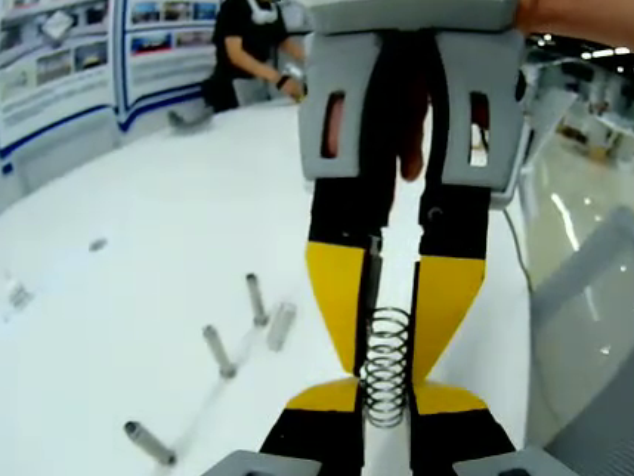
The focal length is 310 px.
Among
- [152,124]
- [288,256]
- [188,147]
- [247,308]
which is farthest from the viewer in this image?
[152,124]

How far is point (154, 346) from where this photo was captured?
0.895 feet

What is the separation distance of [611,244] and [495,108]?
0.28m

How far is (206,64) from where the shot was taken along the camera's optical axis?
7.442ft

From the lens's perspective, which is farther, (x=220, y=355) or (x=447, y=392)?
(x=220, y=355)

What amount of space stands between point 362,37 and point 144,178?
706 mm

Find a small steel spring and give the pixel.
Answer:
[386,365]

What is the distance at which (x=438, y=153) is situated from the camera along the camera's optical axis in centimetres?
9.0

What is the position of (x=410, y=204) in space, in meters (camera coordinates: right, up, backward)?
(0.155, 0.056, -0.509)

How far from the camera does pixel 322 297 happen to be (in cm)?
10.2

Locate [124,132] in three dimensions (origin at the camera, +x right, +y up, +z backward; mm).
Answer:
(-1428, 729, -1876)

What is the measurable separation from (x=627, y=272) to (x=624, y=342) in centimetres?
7.0

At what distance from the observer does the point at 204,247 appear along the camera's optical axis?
414 millimetres

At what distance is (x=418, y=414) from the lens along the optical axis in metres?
0.08

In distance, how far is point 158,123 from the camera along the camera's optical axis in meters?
2.12

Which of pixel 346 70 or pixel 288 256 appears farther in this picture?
pixel 288 256

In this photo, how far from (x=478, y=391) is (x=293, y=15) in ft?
9.54

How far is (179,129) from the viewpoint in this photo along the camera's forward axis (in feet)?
3.16
